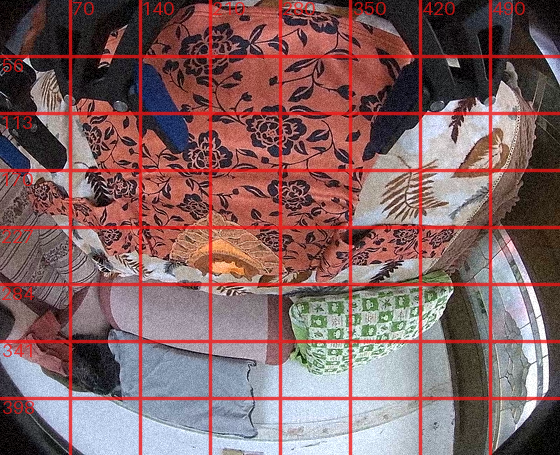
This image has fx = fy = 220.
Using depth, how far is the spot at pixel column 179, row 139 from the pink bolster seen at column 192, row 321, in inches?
27.2
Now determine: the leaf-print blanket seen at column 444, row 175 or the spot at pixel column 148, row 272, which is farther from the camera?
spot at pixel column 148, row 272
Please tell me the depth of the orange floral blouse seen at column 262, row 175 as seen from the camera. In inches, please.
12.2
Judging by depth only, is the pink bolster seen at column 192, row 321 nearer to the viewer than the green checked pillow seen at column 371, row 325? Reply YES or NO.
NO
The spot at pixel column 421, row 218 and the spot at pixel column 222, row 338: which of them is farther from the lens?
spot at pixel column 222, row 338
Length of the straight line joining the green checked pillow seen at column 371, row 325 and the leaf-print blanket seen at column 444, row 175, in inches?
16.9
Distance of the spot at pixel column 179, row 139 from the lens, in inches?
3.9
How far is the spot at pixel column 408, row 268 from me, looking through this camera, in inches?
20.7
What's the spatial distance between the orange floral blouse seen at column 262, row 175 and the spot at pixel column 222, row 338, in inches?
22.7
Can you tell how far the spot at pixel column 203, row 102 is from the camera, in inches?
9.1
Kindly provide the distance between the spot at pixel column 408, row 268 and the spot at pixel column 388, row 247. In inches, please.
6.7
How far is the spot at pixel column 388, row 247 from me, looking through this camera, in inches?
17.3
